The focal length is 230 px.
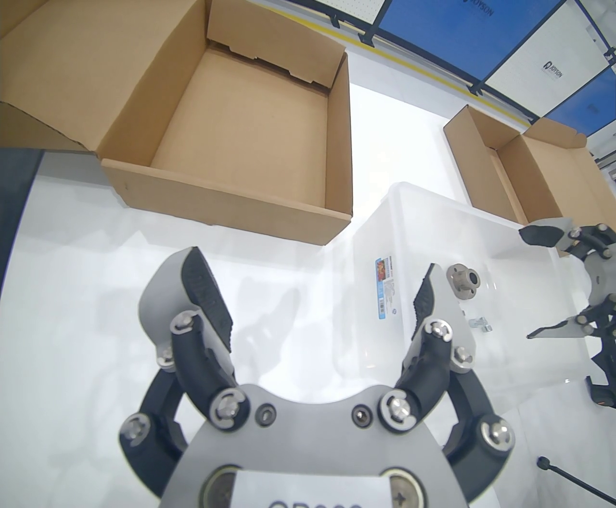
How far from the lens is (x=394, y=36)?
5.920 ft

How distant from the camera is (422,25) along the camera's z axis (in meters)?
1.727

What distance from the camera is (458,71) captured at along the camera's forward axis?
208.8cm

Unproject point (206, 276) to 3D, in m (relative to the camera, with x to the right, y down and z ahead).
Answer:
(-0.044, 0.010, 0.103)

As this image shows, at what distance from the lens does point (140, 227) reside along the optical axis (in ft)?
0.729

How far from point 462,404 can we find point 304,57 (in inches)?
18.17

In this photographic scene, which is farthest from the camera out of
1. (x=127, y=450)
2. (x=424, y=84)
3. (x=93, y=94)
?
(x=424, y=84)

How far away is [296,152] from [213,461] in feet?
1.102

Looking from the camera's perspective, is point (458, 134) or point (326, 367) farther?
point (458, 134)

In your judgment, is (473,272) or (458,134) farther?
(458,134)

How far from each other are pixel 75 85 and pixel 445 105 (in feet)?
7.897

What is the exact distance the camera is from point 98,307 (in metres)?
0.189

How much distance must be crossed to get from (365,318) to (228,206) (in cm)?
18.0

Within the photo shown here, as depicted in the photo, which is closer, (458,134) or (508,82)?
(458,134)

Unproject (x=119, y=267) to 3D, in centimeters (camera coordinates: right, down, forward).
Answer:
(-16.9, 1.1, 20.5)

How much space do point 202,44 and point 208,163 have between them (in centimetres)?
21.9

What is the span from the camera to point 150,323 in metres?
0.082

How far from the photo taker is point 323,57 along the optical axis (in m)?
0.352

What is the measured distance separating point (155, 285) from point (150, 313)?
1.1 centimetres

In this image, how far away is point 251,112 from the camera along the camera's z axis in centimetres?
32.6

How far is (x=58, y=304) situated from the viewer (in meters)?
0.180

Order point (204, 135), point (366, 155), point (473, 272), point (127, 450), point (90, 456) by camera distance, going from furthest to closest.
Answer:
point (366, 155) → point (473, 272) → point (204, 135) → point (90, 456) → point (127, 450)

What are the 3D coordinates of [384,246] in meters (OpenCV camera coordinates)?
(0.079, -0.009, 0.223)
